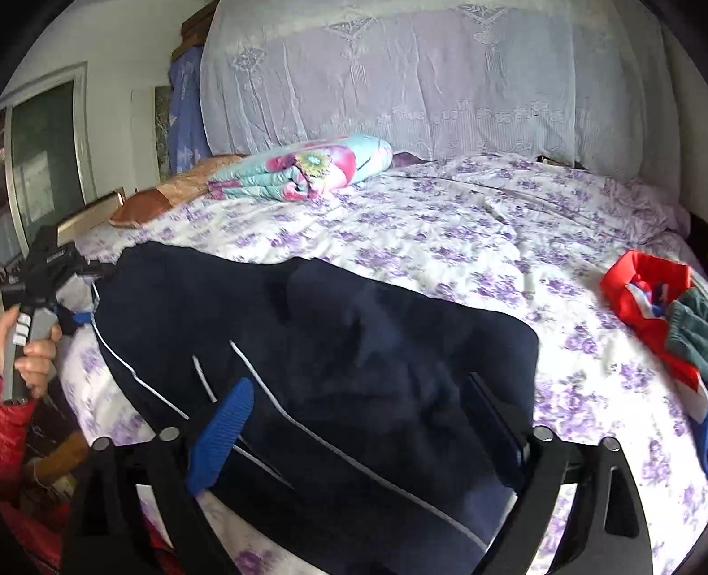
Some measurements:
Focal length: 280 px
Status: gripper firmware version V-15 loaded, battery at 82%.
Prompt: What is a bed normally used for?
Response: Sleeping or resting

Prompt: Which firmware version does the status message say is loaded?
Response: The loaded firmware version is V-15.

Prompt: How far is the floral bed at pixel (445, 237) from where the picture was taken?
Response: 407 mm

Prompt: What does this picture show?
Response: A dark garment with white piping is spread over a flower-patterned bed, with gripper jaws in the foreground and a hand holding another gripper at the left.

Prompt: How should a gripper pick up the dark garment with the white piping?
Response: Pinch the fabric gently at an edge and lift slowly so it doesn't snag or bunch up.

